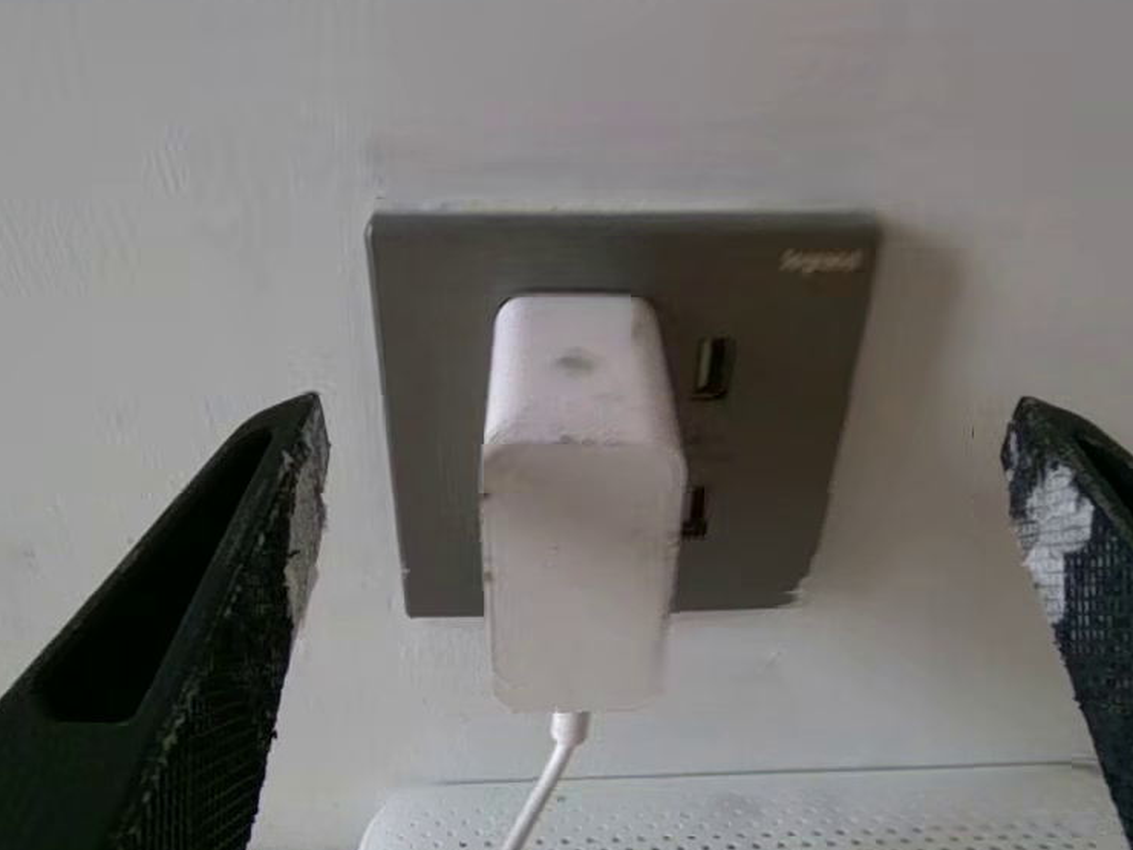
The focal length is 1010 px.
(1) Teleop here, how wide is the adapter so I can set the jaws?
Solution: about 0.028 m
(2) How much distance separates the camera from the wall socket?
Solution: about 0.179 m
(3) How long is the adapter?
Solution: about 0.067 m
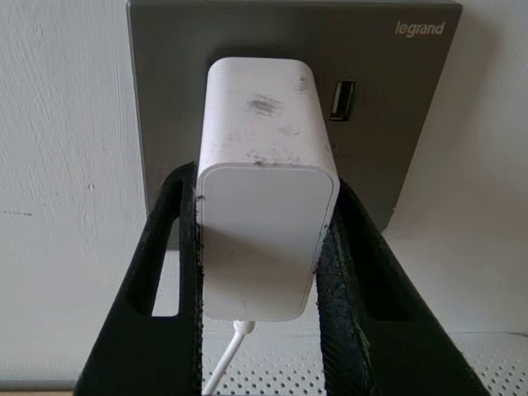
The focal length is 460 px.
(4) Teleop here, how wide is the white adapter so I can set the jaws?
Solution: about 0.029 m
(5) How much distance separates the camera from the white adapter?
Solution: about 0.091 m
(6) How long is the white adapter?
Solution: about 0.069 m
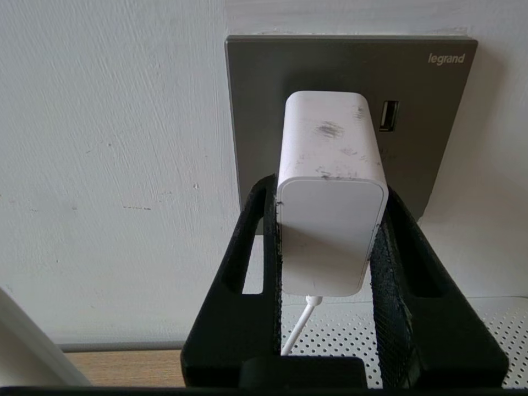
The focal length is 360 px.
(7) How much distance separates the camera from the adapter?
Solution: about 0.094 m
